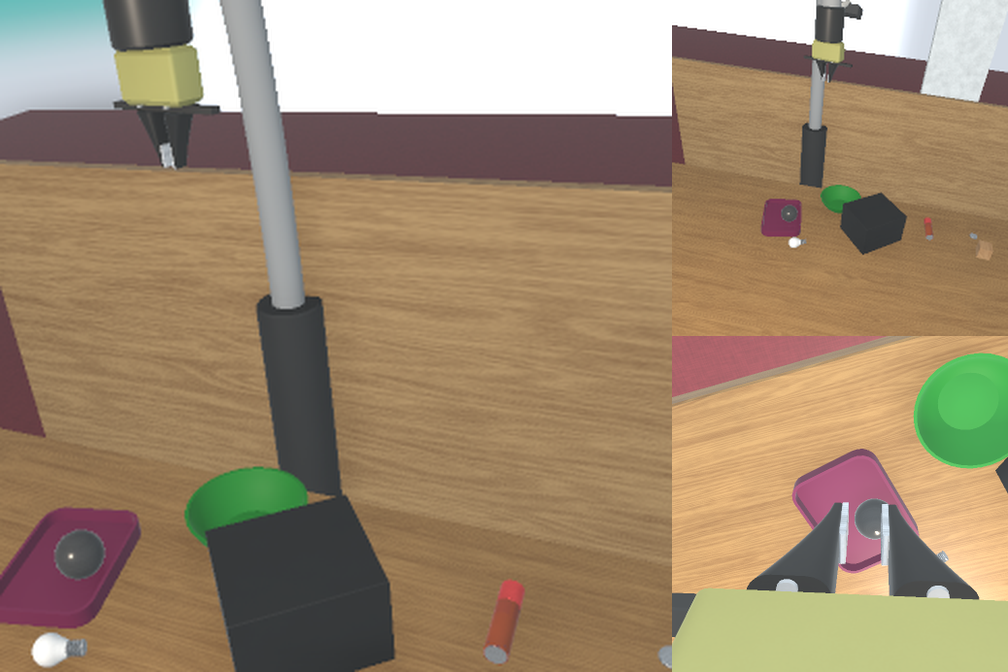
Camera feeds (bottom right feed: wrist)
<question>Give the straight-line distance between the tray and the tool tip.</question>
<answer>~337 mm</answer>
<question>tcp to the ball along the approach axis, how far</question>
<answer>~268 mm</answer>
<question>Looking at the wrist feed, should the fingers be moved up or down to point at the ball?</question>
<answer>down</answer>
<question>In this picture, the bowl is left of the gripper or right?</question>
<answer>right</answer>
